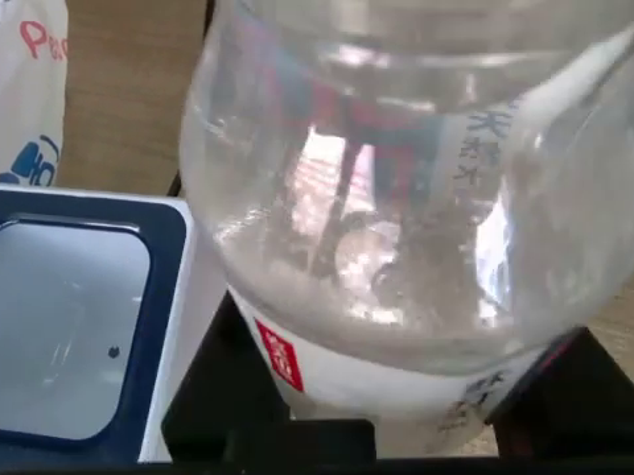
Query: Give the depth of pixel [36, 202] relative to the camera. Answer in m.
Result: Maybe 0.170 meters.
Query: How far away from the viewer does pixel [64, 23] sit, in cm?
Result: About 25.6 centimeters.
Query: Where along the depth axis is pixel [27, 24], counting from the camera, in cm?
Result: It's about 21.8 centimeters away.
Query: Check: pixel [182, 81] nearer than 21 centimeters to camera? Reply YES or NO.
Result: NO
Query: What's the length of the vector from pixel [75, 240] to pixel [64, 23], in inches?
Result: approx 6.5 inches
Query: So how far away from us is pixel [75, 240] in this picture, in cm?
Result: Close to 16.7 centimeters.
